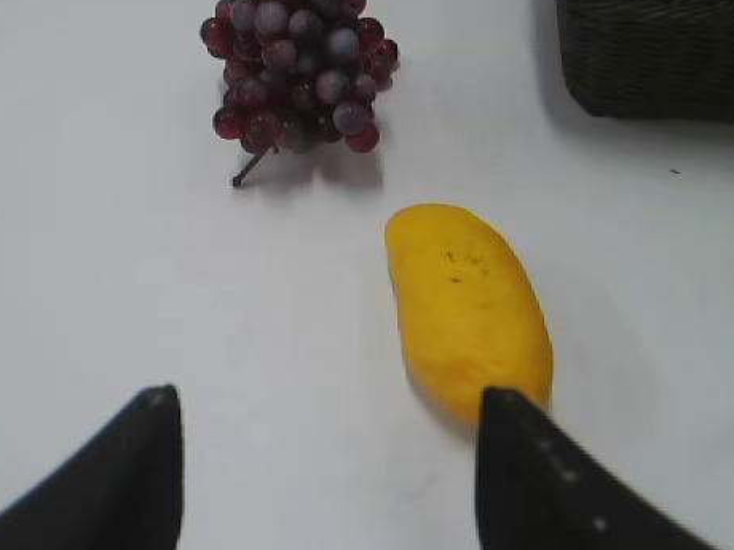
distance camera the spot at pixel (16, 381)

35 cm

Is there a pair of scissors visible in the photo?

No, there is no pair of scissors visible.

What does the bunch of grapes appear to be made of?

Plastic, apparently

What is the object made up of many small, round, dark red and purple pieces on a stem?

A bunch of grapes

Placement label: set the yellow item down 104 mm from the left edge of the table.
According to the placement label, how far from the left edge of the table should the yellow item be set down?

104 mm

